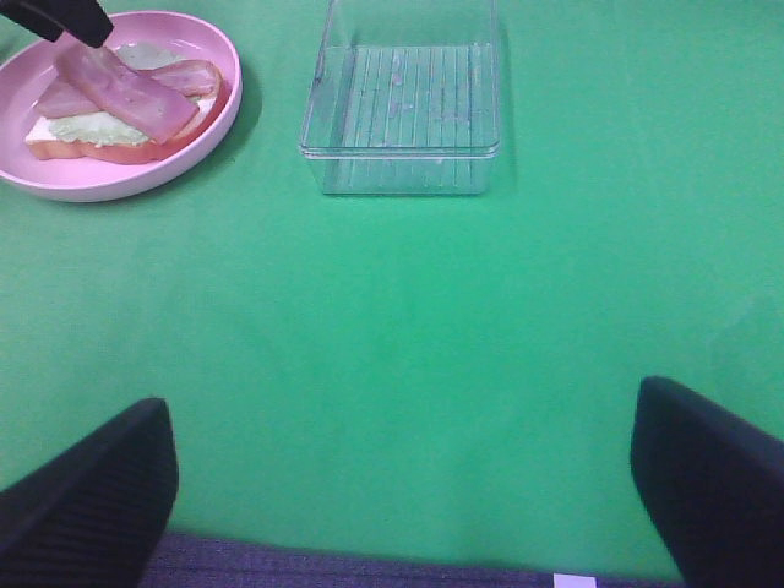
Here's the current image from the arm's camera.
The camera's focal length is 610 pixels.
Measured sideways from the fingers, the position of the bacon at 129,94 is 7.4 in left.
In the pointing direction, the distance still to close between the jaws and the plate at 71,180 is 13.7 in.
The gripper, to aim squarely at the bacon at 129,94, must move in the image up.
